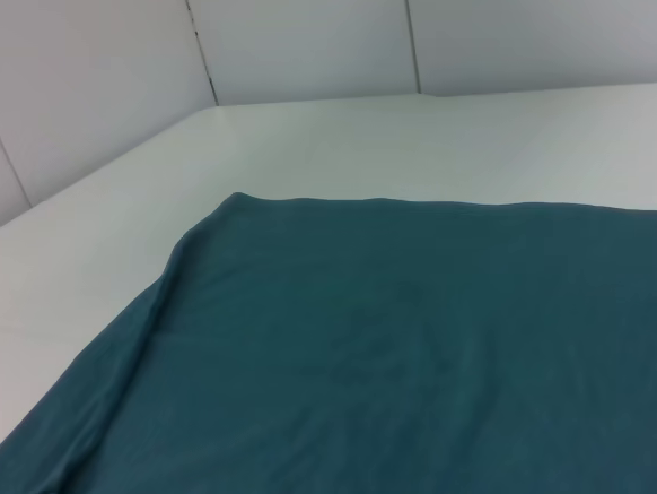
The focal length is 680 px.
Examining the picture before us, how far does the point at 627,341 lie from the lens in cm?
40.3

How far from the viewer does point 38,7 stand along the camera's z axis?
2.919 ft

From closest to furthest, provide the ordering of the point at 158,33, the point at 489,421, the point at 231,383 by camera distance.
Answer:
the point at 489,421, the point at 231,383, the point at 158,33

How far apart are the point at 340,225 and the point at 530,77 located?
380mm

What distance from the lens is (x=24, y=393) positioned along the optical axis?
502 mm

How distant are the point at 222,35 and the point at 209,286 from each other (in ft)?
2.027

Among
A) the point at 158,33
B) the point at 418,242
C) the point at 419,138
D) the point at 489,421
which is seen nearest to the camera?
the point at 489,421

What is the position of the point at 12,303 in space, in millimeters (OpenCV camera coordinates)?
(-292, 52, 641)

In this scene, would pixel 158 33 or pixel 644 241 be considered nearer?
pixel 644 241

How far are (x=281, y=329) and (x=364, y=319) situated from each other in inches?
2.42

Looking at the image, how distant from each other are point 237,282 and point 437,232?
0.572 ft

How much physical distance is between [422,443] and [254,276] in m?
0.255

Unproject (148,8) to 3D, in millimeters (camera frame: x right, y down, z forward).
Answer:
(-266, -353, 1030)

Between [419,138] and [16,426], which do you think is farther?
[419,138]

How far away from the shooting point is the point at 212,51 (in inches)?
43.47

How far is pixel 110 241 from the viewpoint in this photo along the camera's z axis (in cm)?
72.7

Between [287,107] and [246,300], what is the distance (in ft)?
1.818

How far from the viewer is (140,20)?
3.349 feet

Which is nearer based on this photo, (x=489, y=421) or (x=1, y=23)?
(x=489, y=421)

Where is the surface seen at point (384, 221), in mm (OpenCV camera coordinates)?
(51, -24, 619)

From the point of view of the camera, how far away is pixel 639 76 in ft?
2.598

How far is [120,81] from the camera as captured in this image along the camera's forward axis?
3.282 feet

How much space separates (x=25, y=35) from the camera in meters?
0.876
